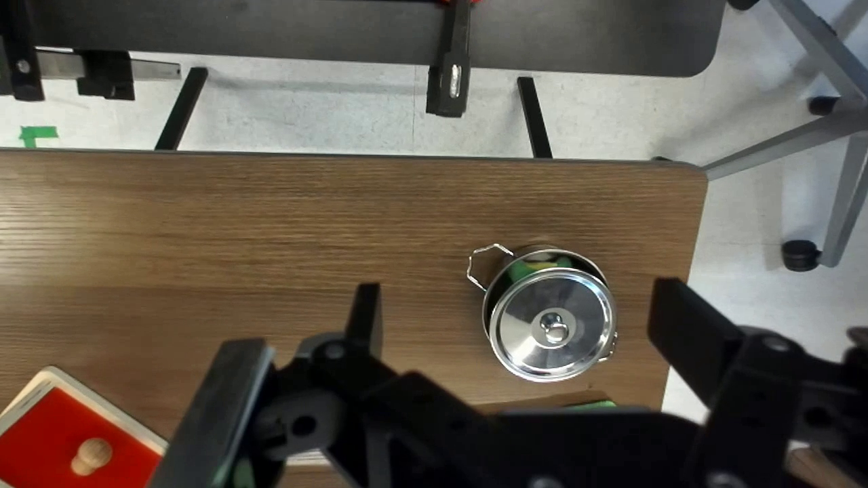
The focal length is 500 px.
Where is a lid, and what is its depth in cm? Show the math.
Pixel: (553, 316)
Opposite edges: (489, 324), (614, 324)
Span in the image = 614 − 489 = 125 px
Real span ≈ 9.6 cm
Depth = focal length × real span ÷ span in the image = 500 × 9.6 ÷ 125 = 38.4 cm
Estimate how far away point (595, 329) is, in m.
0.383
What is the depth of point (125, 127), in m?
0.981
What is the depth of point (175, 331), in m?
0.410
